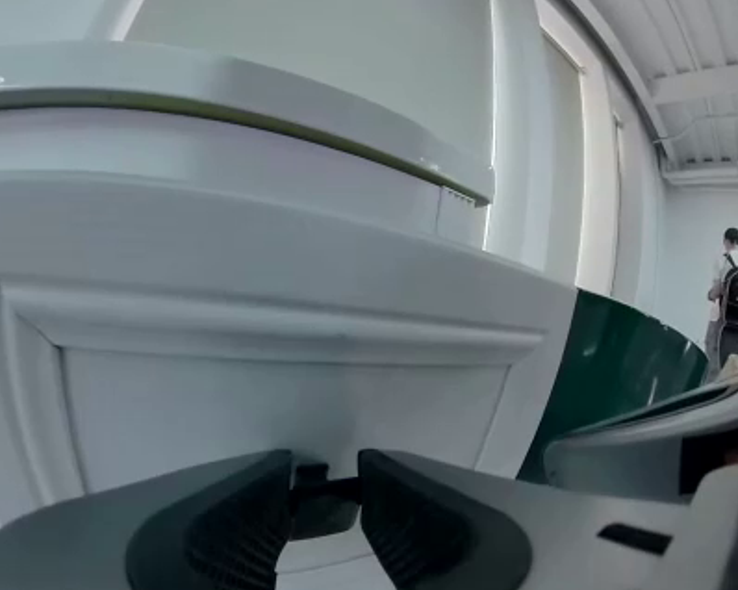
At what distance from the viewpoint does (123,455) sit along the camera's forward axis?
0.219 ft

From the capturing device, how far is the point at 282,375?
90 mm

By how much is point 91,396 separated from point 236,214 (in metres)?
0.076

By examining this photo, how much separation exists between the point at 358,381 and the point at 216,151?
0.200 meters

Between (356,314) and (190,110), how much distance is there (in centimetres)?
21.0

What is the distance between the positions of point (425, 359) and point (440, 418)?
3.5 cm

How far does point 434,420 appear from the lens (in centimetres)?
12.2

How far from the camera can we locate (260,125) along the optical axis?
196mm

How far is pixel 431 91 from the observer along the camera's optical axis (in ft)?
3.299

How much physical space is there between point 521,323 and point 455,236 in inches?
7.38

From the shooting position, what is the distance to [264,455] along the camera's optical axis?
0.283 ft

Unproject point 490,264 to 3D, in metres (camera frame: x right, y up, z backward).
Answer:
(0.051, 0.013, -0.117)

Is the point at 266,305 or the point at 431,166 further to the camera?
the point at 431,166

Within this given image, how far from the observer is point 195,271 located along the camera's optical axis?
6.8cm

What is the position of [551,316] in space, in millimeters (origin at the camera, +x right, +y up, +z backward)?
(99, -10, -141)

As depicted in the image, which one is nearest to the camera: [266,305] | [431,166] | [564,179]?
[266,305]

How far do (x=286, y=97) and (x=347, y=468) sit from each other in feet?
0.834

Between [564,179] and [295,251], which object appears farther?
[564,179]

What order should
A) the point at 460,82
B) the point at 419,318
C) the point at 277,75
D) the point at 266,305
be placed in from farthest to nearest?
1. the point at 460,82
2. the point at 277,75
3. the point at 419,318
4. the point at 266,305

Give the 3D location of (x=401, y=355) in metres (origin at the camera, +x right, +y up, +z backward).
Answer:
(0.013, -0.023, -0.106)

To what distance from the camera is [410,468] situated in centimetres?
8.0

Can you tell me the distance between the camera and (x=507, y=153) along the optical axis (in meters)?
1.180

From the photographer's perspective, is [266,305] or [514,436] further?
[514,436]
